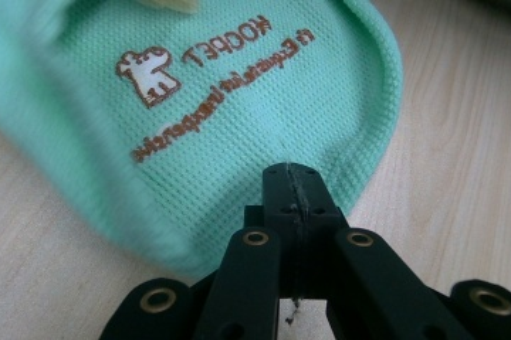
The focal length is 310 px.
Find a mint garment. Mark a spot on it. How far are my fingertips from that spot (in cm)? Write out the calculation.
Where the fingertips would meet: at (287, 190), depth ≈ 11.4 cm
Mint garment: at (154, 102), depth ≈ 9.5 cm
Forward = object depth - fingertip depth = 9.5 - 11.4 = -1.9 cm
Right of the fingertips ≈ -4.3 cm
Down from the fingertips ≈ -2.8 cm
Straight-line distance = √(forward² + right² + down²) = √((-1.9)² + (-4.3)² + (-2.8)²) = 5.5 cm
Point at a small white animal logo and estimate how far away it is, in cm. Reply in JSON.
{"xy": [141, 67], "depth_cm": 11.5}
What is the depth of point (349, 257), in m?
0.06
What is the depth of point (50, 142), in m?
0.09
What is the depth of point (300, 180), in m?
0.09
